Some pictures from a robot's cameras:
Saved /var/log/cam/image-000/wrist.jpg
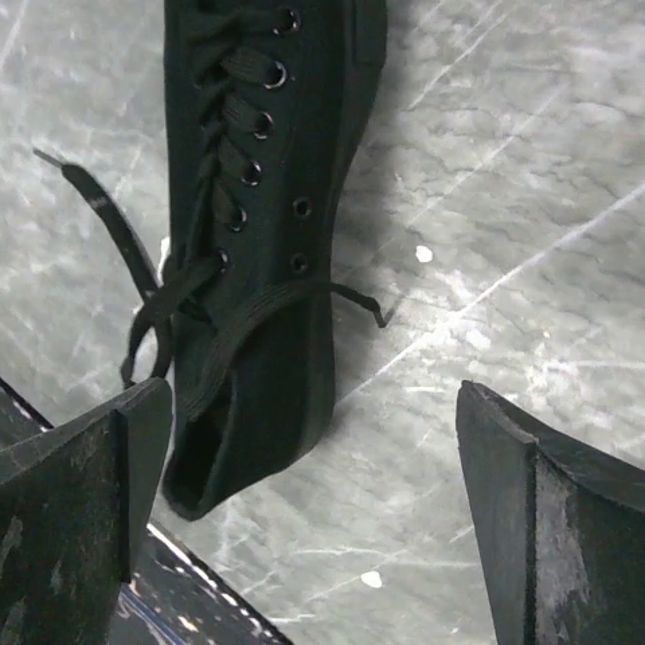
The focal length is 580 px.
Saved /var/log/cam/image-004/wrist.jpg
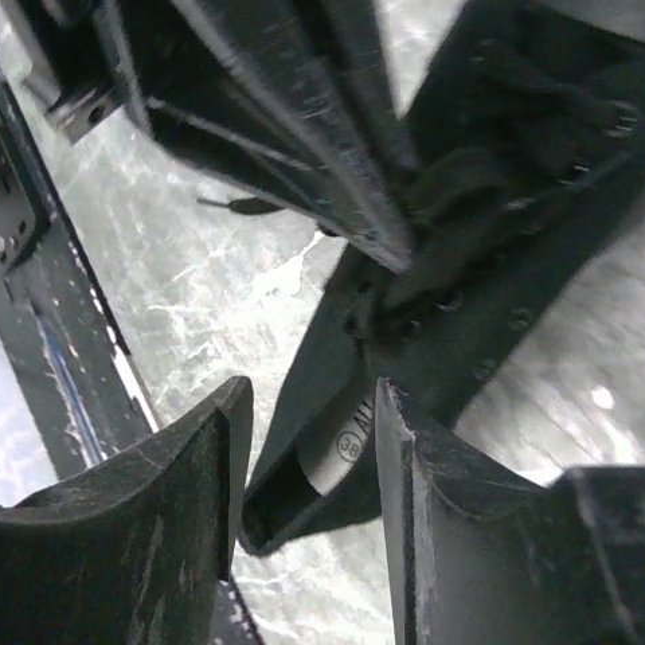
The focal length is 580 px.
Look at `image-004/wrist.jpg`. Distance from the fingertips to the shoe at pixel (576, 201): 0.089 m.
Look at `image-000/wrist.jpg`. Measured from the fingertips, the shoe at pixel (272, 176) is 0.082 m away.
